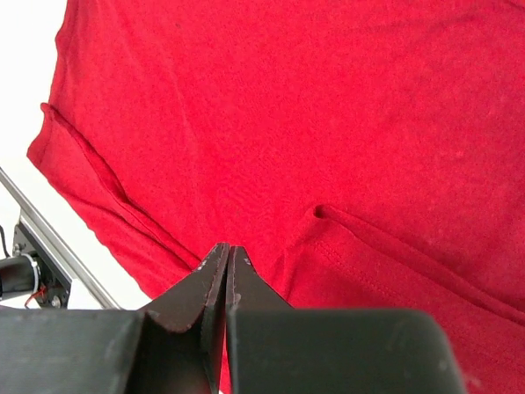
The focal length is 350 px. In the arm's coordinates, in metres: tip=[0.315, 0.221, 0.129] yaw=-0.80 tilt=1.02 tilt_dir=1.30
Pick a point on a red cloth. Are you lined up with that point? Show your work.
Red cloth: pixel (340, 138)
Going straight down, the gripper lands at: (331, 234)
Error right in the picture ≈ 0.004 m
Error up in the picture ≈ 0.063 m
Picture right, in the arm's axes = (cos(yaw), sin(yaw)) = (cos(-0.80), sin(-0.80)) = (0.697, -0.717)
Picture up, in the arm's axes = (-sin(yaw), cos(yaw)) = (0.717, 0.697)
Move = error right · picture right + error up · picture up = 0.004 · (0.697, -0.717) + 0.063 · (0.717, 0.697) = (0.048, 0.041) m
New position = tip + move = (0.315, 0.221) + (0.048, 0.041) = (0.363, 0.262) m
Length of the move = √(0.048² + 0.041²) = 0.063 m
Lined up (within 0.02 m)? 0.063 ≥ 0.02, so no
